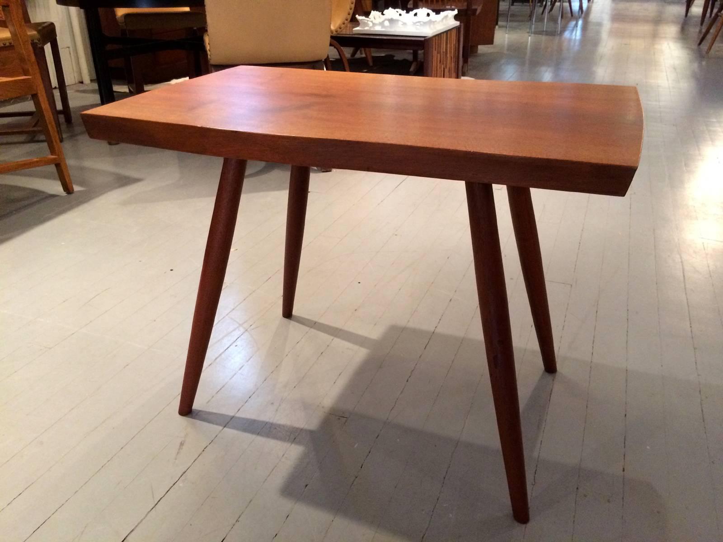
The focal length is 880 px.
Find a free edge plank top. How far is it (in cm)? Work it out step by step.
Location: (396, 144)
Edges: (83, 119), (621, 192)
Apparent span = √((621 − 83)² + (192 − 119)²) = 543 px
True span ≈ 71.5 cm
Depth = focal length × true span ÷ apparent span = 880 × 71.5 ÷ 543 = 115.9 cm
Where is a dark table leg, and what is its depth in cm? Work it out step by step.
Location: (497, 341)
Edges: (476, 185), (523, 520)
Apparent span = √((523 − 476)² + (520 − 185)²) = 338 px
True span ≈ 44.0 cm
Depth = focal length × true span ÷ apparent span = 880 × 44.0 ÷ 338 = 114.6 cm
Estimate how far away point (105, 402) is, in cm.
130.2
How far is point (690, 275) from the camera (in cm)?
151.5
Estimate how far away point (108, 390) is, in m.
1.317
